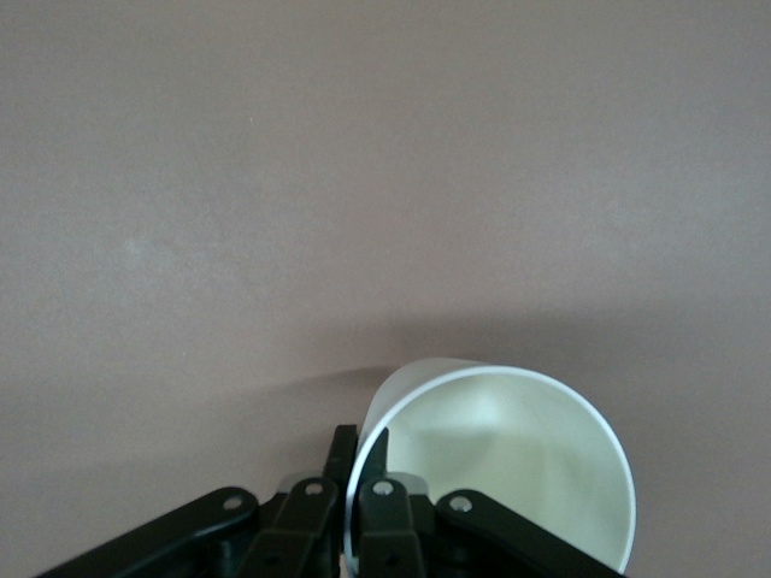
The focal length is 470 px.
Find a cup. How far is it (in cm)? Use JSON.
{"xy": [504, 432], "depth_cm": 18.7}
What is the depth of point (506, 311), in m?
0.23
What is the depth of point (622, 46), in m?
0.24
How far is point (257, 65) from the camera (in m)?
0.22
